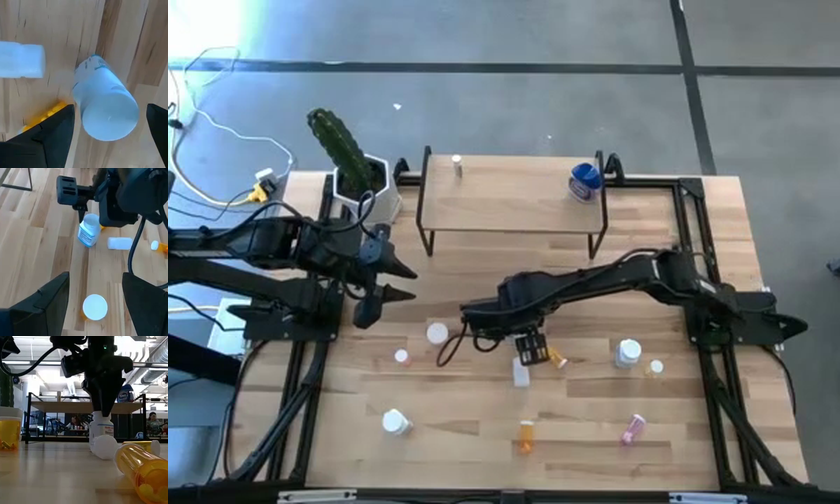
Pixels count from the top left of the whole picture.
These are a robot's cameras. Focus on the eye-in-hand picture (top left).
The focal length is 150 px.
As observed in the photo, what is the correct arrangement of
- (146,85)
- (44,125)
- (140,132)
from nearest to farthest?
(44,125), (146,85), (140,132)

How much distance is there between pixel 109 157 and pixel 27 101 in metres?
0.149

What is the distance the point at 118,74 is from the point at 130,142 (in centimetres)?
11.2

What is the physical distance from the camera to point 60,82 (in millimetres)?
181

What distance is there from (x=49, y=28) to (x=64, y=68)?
4.5 cm

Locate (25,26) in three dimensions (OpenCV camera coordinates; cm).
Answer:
(-5.8, -5.8, 15.7)

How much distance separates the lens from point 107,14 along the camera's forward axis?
0.155 m

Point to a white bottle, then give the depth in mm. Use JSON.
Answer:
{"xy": [105, 109], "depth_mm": 93}

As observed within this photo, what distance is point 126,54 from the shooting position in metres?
0.172

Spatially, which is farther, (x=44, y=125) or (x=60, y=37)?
(x=60, y=37)

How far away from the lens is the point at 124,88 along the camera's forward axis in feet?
0.333

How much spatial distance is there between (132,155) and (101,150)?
0.053 metres

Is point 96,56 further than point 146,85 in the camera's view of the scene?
No

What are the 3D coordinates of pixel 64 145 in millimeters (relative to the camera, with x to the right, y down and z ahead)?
(-10, 33, 83)

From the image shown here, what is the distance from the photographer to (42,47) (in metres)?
0.161

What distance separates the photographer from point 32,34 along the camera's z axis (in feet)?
0.526

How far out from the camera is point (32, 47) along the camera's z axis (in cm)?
15.6

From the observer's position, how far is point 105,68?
132mm
